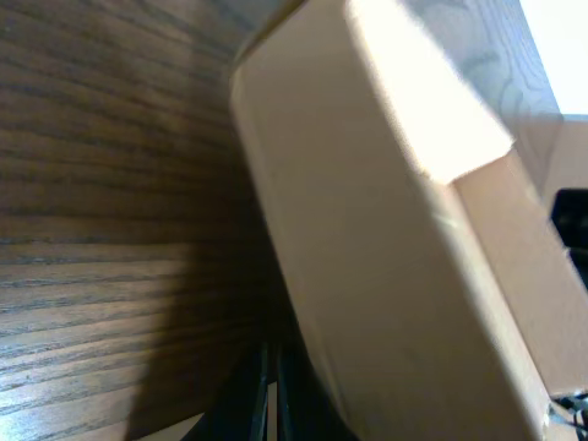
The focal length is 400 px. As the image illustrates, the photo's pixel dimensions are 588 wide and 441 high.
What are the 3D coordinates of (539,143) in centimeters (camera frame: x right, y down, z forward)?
(41.5, -13.0, 69.5)

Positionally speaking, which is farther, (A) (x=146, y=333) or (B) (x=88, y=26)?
(A) (x=146, y=333)

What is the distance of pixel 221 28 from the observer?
0.407 feet

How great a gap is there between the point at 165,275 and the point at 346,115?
7.7cm

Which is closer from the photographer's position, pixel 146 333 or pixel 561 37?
pixel 146 333

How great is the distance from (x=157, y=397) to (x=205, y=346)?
24mm

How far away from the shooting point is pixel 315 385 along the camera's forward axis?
0.232ft

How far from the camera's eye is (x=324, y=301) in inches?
3.49

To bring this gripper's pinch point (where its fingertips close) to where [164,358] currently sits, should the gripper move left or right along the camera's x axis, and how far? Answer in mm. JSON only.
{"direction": "left", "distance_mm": 37}

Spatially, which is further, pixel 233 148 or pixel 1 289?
pixel 233 148

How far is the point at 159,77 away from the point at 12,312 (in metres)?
0.072

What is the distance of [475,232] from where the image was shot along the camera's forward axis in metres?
0.245

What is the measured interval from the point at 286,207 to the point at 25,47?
0.067 meters

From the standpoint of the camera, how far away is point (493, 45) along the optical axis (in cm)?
36.8

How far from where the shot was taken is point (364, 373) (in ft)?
0.276

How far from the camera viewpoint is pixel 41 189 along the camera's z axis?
0.298ft

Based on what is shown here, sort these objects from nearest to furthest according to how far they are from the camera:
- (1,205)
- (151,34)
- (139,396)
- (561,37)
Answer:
1. (1,205)
2. (151,34)
3. (139,396)
4. (561,37)

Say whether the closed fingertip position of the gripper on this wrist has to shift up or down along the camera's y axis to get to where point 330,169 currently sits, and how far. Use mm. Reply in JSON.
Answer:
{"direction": "up", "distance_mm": 45}

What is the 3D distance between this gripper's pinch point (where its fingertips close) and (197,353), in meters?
0.059

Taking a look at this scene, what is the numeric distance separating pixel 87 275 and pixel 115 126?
41mm

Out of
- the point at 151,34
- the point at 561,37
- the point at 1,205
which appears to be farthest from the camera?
the point at 561,37

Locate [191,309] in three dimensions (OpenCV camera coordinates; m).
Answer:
(-0.036, 0.031, 0.137)

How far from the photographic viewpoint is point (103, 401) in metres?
0.116

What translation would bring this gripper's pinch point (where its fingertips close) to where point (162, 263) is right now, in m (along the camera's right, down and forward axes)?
(-0.035, -0.020, 0.029)

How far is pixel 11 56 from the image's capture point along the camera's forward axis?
0.267ft

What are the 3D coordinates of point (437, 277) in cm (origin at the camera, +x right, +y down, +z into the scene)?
(2.7, 1.1, 7.7)

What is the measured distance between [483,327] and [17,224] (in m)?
0.101
